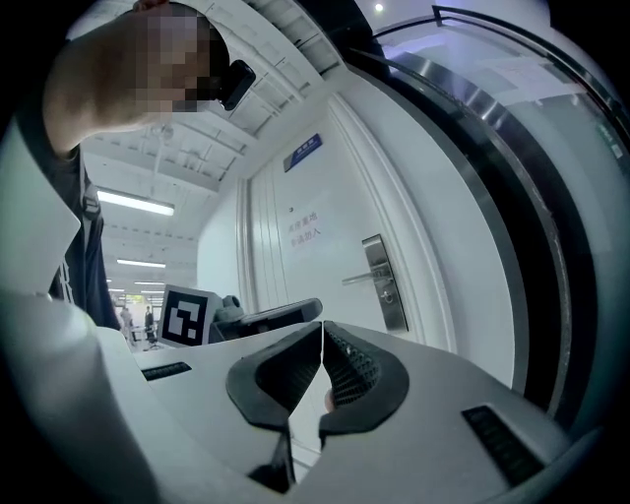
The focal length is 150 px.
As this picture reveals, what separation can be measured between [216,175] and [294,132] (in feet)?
4.496

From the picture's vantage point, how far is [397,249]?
41.6 cm

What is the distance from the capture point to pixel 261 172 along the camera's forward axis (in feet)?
3.470

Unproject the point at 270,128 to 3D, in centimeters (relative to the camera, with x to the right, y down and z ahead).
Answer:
(-43.1, -112.4, 113.0)

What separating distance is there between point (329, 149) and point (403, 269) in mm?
678

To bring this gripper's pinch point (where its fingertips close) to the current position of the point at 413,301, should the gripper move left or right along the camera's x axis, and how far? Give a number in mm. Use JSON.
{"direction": "right", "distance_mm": 284}

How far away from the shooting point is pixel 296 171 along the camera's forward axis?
80.7cm

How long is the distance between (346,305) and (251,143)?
1.678 meters

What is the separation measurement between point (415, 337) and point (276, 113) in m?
1.861

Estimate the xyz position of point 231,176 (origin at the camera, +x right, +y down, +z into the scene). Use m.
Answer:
(-0.938, -0.802, 1.425)

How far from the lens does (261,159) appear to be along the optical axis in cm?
106.9

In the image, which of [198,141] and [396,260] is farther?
[198,141]

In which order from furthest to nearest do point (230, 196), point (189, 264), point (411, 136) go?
point (189, 264)
point (230, 196)
point (411, 136)

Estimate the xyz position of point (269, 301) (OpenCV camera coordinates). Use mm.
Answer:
(-260, 292, 774)

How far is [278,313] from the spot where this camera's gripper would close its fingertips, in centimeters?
6.9

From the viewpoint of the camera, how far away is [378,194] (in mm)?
473

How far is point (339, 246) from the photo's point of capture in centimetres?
57.7

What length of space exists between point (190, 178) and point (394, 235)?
218.5 cm

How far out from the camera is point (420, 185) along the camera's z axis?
15.66 inches

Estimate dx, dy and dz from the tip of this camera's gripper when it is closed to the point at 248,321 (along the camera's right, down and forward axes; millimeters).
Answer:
(-68, 28, 41)

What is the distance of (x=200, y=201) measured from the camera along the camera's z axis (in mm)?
1836

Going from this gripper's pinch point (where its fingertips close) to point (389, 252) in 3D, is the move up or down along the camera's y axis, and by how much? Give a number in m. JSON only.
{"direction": "up", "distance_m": 0.041}

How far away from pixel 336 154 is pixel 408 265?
607 mm

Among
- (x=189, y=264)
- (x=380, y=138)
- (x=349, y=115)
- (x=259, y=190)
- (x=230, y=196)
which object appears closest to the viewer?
(x=380, y=138)

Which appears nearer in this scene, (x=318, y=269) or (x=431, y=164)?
(x=431, y=164)

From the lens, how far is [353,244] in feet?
1.776

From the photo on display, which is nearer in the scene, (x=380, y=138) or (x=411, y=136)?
(x=411, y=136)
